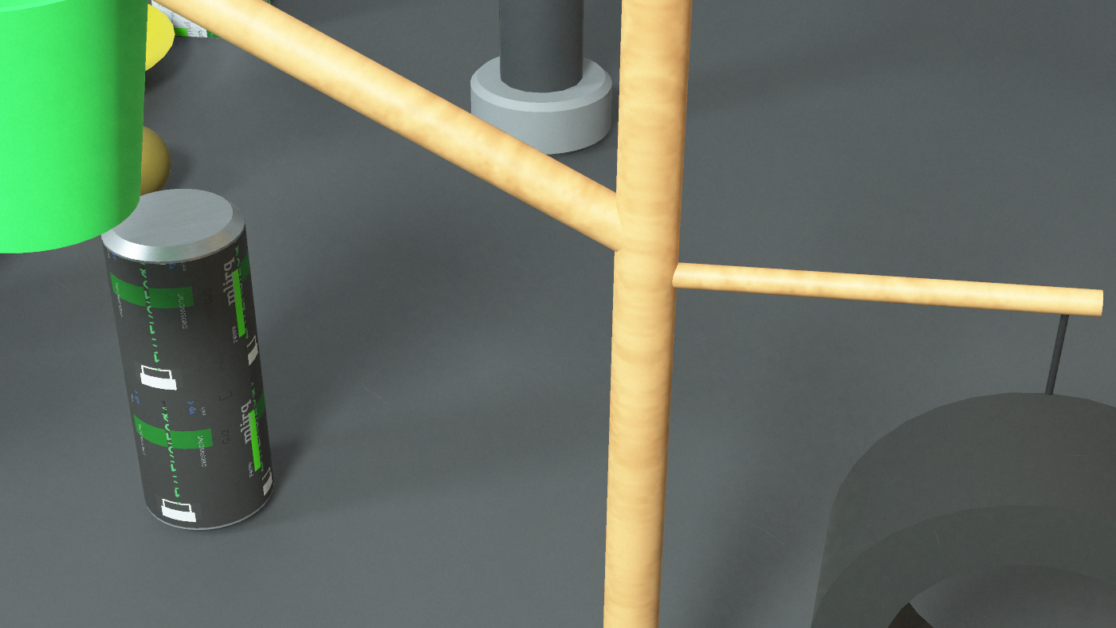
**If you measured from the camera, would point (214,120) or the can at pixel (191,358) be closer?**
the can at pixel (191,358)

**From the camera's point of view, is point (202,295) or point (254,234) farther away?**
point (254,234)

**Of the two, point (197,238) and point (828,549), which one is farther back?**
point (197,238)

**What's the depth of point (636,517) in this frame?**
46.2 centimetres

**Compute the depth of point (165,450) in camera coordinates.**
63.3 centimetres

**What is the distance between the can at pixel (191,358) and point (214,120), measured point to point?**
40.5 centimetres

